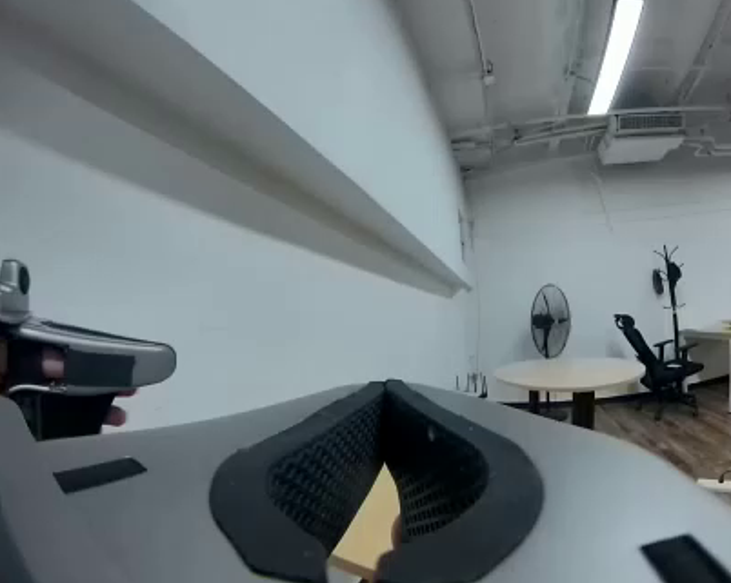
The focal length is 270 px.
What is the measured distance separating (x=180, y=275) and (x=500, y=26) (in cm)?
244.4

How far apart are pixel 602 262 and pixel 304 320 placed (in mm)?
3399

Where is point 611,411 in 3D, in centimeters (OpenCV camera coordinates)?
(253.6, 136.5, 219.5)

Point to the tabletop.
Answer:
[370,525]

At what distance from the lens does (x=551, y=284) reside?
2762mm

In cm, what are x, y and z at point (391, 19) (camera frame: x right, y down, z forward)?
(12.5, -144.8, 103.0)

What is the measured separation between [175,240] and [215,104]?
9.32 inches

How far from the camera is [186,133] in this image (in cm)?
39.8

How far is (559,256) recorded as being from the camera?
2751 millimetres

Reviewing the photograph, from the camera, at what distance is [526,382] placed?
1.384 meters

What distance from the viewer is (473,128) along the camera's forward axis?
2311 mm

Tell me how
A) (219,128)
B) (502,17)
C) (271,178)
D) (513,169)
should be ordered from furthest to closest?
1. (513,169)
2. (502,17)
3. (271,178)
4. (219,128)

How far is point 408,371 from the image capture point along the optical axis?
1416 millimetres

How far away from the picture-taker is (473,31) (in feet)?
4.201

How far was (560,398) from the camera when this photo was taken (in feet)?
8.825

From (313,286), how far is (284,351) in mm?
197

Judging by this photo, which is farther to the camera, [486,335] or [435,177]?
[486,335]

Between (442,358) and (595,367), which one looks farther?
(442,358)
